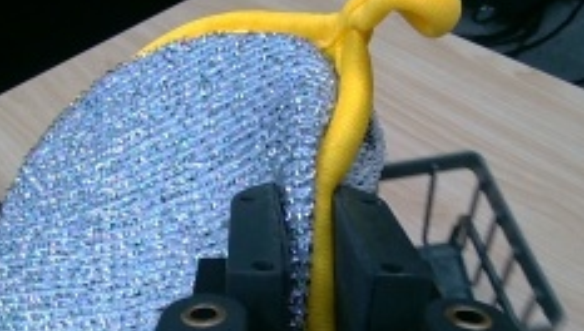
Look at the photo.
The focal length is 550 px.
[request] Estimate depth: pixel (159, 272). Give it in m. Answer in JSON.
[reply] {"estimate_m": 0.110}
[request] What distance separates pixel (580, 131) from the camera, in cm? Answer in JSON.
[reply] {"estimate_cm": 40.3}
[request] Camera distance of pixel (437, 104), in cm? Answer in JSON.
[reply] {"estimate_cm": 43.6}
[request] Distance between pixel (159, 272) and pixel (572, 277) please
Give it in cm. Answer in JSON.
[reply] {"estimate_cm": 28.5}
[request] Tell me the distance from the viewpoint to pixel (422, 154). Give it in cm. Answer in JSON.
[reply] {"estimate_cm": 39.9}
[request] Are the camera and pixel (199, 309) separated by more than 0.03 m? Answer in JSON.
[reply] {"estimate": true}
